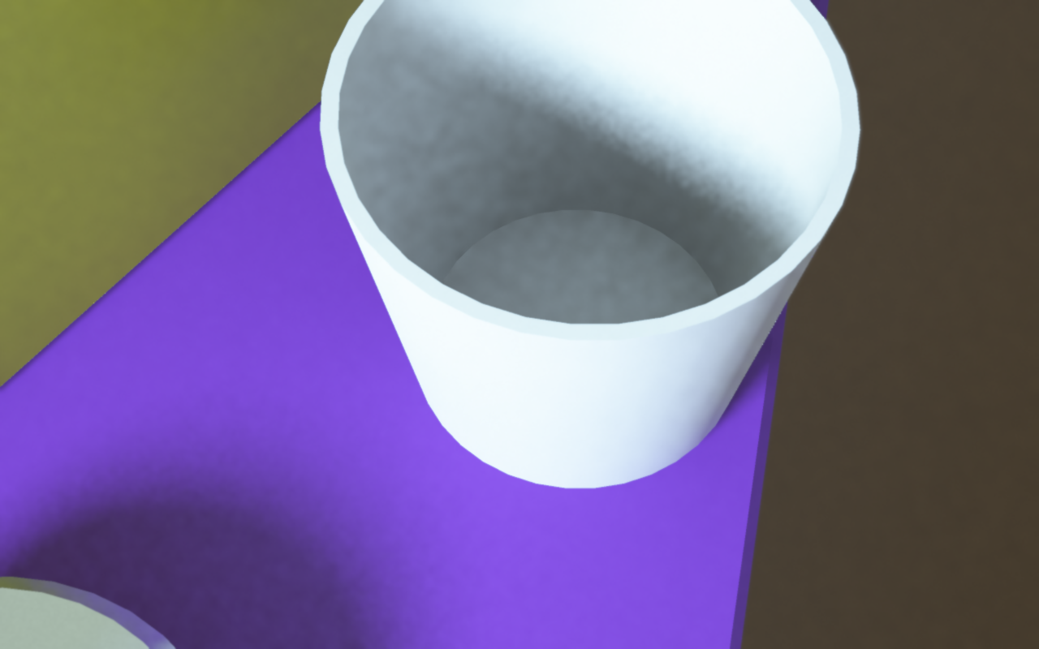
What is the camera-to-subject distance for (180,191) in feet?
1.599

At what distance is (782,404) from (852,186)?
6.81 inches

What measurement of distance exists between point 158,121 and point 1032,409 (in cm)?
114.0

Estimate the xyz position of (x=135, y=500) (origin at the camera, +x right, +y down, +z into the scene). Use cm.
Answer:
(-7.2, 3.3, 46.6)

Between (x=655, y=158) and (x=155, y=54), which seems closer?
(x=155, y=54)

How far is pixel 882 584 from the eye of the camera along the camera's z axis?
1.472m

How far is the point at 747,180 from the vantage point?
1.521 feet

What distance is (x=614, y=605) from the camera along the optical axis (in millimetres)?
455

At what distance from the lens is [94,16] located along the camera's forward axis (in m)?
0.428

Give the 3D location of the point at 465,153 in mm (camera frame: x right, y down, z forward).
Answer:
(-10, -33, 473)

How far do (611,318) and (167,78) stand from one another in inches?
3.82

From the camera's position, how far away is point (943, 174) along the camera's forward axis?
162.7 centimetres

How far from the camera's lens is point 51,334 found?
0.480 meters

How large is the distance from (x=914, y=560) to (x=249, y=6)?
107.2cm

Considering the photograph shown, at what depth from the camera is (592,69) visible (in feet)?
1.536

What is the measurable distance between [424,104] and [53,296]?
0.081 meters

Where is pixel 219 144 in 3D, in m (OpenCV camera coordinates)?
(-0.059, -0.035, 0.489)

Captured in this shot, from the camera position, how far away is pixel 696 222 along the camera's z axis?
1.588ft

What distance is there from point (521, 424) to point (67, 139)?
0.096m

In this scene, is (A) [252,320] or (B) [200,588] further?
(A) [252,320]
